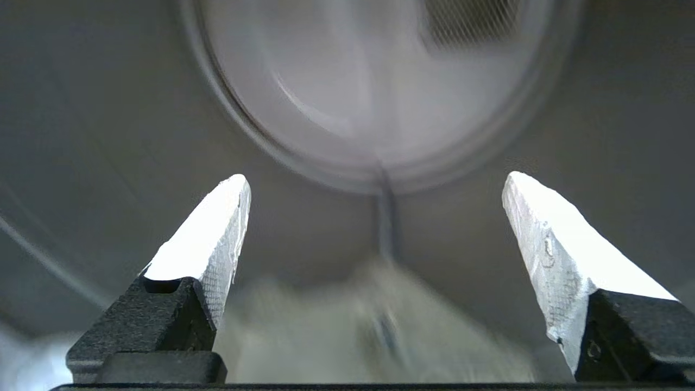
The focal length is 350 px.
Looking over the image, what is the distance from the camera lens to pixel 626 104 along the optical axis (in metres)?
0.562

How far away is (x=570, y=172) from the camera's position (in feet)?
2.083

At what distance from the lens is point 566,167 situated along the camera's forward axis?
64.4 cm
